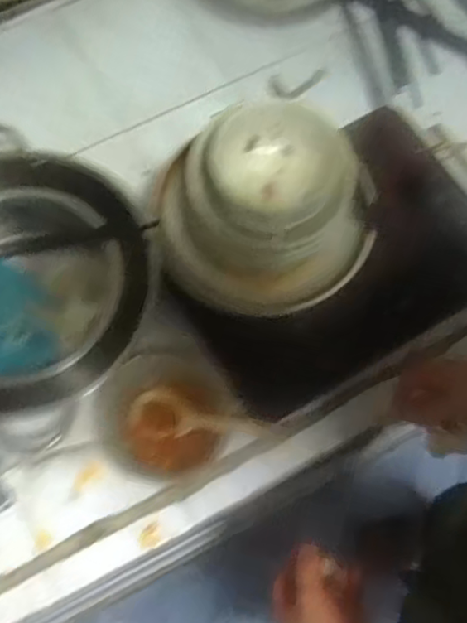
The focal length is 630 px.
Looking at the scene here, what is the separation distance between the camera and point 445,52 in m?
0.839

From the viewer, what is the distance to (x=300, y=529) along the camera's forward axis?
4.277ft

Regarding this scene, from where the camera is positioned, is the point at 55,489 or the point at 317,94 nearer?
the point at 55,489

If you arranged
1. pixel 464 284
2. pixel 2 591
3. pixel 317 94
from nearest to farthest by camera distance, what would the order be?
1. pixel 2 591
2. pixel 464 284
3. pixel 317 94

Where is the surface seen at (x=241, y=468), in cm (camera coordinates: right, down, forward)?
(0.7, 16.3, 63.5)

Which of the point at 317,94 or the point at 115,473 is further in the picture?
the point at 317,94

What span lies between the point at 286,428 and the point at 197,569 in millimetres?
732

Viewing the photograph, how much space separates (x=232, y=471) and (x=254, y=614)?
2.352 ft

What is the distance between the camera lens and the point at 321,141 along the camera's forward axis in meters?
0.618

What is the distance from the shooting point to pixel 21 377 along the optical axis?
618mm

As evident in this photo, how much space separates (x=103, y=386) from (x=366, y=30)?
57.6cm

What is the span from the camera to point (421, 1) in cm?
87.1

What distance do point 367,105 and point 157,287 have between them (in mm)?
397

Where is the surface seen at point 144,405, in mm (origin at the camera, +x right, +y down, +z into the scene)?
(-91, 97, 626)

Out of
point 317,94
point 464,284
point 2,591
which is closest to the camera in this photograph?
point 2,591

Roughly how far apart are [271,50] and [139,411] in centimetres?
51.2

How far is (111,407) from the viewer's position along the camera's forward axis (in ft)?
2.021

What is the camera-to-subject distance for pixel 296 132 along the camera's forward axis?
609 mm

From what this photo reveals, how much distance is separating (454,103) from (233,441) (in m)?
0.505

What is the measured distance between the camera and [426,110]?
80.7 cm

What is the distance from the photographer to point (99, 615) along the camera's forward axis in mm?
1209

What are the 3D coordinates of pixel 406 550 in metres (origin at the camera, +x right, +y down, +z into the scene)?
(0.348, 0.487, 1.257)

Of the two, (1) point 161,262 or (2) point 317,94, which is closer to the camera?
(1) point 161,262
